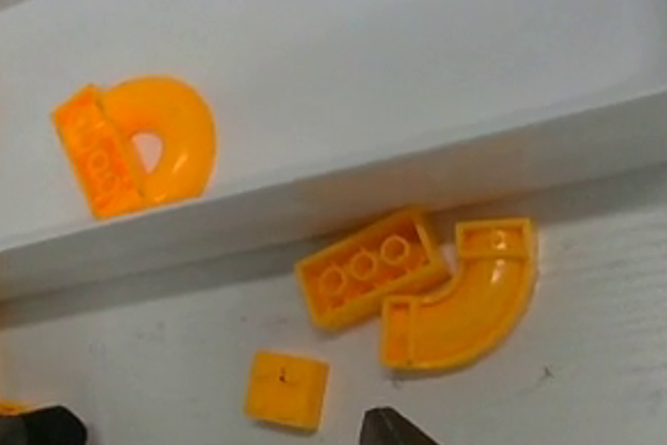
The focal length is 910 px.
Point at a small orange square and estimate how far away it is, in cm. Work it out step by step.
Location: (285, 388)
Opposite edges: (247, 386), (324, 397)
Size in pixels = sqrt((324 - 247)^2 + (397 - 386)^2) = 78 px
True size: about 1.8 cm
Depth = focal length * true size / size in pixels = 910 * 1.8 / 78 = 21.0 cm
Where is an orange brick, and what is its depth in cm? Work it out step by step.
Location: (370, 269)
Opposite edges: (352, 232), (386, 300)
Size in pixels = sqrt((386 - 352)^2 + (300 - 232)^2) = 76 px
True size: about 1.8 cm
Depth = focal length * true size / size in pixels = 910 * 1.8 / 76 = 21.6 cm
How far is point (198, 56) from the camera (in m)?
0.248
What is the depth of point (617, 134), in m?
0.170
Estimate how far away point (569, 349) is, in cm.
18.7
